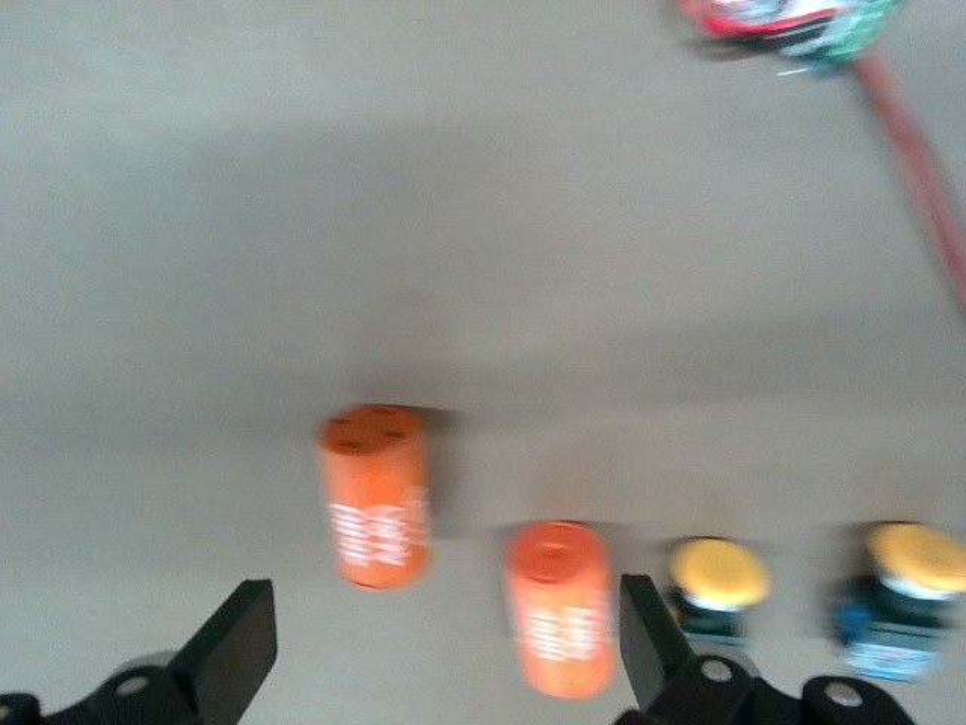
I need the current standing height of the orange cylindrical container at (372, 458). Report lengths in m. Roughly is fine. approx. 0.04 metres
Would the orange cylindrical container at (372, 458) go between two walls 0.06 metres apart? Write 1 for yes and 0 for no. 1
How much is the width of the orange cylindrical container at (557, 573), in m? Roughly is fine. approx. 0.05 metres
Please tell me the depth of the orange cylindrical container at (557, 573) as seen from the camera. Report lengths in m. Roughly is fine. approx. 0.28 metres
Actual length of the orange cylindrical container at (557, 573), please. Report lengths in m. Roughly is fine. approx. 0.09 metres
